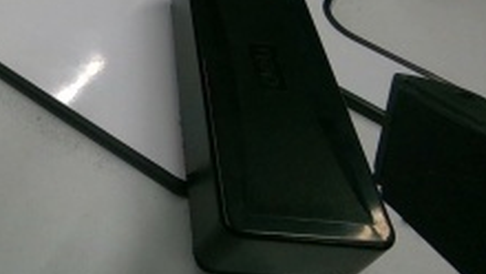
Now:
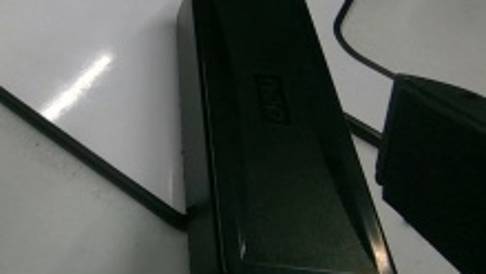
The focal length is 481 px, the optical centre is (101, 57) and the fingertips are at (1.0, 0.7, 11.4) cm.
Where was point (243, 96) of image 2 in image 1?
[239, 64]
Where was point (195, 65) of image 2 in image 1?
[192, 37]
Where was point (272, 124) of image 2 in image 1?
[268, 90]
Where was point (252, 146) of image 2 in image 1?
[250, 110]
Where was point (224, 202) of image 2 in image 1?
[224, 159]
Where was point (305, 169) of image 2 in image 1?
[301, 129]
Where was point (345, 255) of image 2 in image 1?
[341, 207]
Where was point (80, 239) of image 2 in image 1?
[84, 206]
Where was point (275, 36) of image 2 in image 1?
[267, 9]
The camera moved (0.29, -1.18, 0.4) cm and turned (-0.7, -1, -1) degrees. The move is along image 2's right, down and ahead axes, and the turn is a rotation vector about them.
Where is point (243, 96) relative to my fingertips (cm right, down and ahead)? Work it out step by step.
Same point in image 1: (239, 64)
Lens distortion: small
With the camera's turn undone = (239, 64) rotated by (0.7, 1, 1) degrees = (248, 61)
Disparity in y = 61 - 96 = -35 px
Pixels from centre = 61 - 57 = 4 px
Depth = (focal length * move down - pixels from centre * move ahead) / disparity = (481 * (-1.18) - 4 * 0.4) / (-35) = (-567.58 - 1.6) / (-35) = -569.18 / (-35) = 16.3 cm
Right of the camera = (x - centre x) * depth / focal length = (243 - 101) * 16.3 / 481 = 4.8 cm
Down from the camera = (y - centre y) * depth / focal length = (96 - 57) * 16.3 / 481 = 1.3 cm
Offset = (right, down, depth) - fingertips = (4.8, 1.3, 16.3) - (1.0, 0.7, 11.4) = (3.8, 0.6, 4.9) cm
Between the fingers? no
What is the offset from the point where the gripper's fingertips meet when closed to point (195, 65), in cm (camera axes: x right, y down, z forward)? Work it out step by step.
Same point in image 1: (192, 37)
Lens distortion: small
With the camera's turn undone = (192, 37) rotated by (0.7, 1, 1) degrees = (201, 33)
Disparity in y = 33 - 65 = -32 px
Pixels from centre = 33 - 57 = -24 px
Depth = (focal length * move down - pixels from centre * move ahead) / disparity = (481 * (-1.18) - (-24) * 0.4) / (-32) = (-567.58 - (-9.6)) / (-32) = -557.98 / (-32) = 17.4 cm
Right of the camera = (x - centre x) * depth / focal length = (195 - 101) * 17.4 / 481 = 3.4 cm
Down from the camera = (y - centre y) * depth / focal length = (65 - 57) * 17.4 / 481 = 0.3 cm
Offset = (right, down, depth) - fingertips = (3.4, 0.3, 17.4) - (1.0, 0.7, 11.4) = (2.4, -0.4, 6.0) cm
Between the fingers? no
